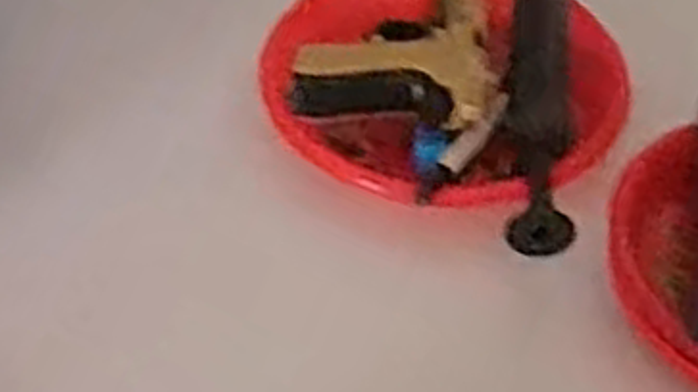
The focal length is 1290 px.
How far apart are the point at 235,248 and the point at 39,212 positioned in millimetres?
88

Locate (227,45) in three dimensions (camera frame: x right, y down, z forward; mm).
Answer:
(-66, -83, 716)

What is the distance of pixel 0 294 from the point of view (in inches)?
22.02

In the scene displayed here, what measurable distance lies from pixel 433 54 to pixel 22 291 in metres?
0.200

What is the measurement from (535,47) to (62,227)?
0.741 feet

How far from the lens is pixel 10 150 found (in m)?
0.619

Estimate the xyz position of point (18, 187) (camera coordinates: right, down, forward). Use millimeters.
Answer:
(-148, -4, 603)

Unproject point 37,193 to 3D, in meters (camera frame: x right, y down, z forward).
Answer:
(-0.140, -0.002, 0.603)

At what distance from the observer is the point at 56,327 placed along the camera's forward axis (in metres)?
0.547

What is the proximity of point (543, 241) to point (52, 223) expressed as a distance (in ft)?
0.728

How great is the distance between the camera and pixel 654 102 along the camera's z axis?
1.976 ft

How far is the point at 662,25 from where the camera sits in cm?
64.5

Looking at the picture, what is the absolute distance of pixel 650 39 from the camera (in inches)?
25.11

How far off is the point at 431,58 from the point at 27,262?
194 mm

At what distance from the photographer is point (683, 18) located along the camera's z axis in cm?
64.8

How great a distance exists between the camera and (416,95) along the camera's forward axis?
553mm

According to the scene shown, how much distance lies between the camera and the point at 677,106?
0.601 metres
